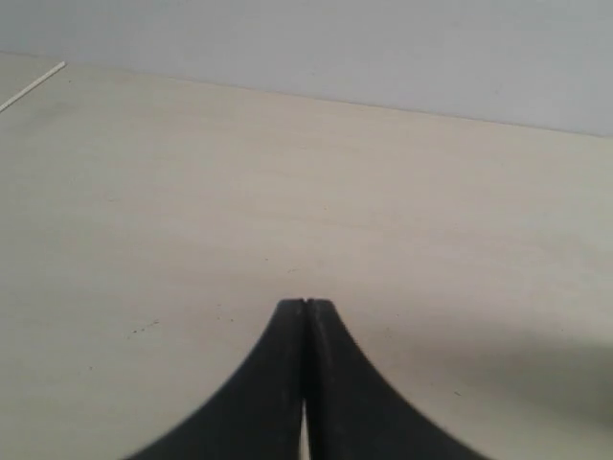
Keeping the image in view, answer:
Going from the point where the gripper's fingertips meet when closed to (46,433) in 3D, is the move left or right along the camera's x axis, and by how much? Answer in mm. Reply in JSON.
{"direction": "left", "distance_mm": 144}

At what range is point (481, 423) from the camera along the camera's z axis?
295mm

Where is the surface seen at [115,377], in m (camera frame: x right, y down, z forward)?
(-0.117, 0.104, 0.293)

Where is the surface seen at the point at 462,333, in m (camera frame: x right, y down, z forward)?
(0.116, 0.093, 0.350)

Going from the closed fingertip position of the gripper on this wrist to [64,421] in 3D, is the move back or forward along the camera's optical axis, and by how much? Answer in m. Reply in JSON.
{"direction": "forward", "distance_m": 0.149}

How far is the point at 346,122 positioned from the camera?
608mm

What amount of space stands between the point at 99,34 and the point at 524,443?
0.65 m

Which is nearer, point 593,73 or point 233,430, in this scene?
point 233,430

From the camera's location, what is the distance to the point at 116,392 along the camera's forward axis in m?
0.28

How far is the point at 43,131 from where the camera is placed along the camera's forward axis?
507 millimetres

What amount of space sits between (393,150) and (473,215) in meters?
0.13

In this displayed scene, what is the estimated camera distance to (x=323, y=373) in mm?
83

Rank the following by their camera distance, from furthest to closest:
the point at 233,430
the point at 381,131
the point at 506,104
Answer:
the point at 506,104, the point at 381,131, the point at 233,430

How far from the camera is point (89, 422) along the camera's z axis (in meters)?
0.27

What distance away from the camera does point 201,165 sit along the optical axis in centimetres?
49.0

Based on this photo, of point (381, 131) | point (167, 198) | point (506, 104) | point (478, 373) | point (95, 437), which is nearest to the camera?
point (95, 437)

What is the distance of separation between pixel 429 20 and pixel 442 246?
31.1 cm

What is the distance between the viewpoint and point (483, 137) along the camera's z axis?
0.61 m

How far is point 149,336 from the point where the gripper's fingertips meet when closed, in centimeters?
23.1

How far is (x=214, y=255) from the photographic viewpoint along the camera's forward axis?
38.6 centimetres

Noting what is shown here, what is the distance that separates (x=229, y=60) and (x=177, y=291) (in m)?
0.39

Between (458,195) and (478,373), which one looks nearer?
(478,373)

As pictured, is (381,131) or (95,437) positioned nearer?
(95,437)

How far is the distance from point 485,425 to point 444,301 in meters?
0.10

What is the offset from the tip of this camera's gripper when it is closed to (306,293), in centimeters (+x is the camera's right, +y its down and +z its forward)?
(-0.1, 3.4, 24.4)

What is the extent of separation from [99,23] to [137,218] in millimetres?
346

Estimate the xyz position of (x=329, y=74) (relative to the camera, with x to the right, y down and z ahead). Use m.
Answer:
(0.033, -0.181, 0.638)
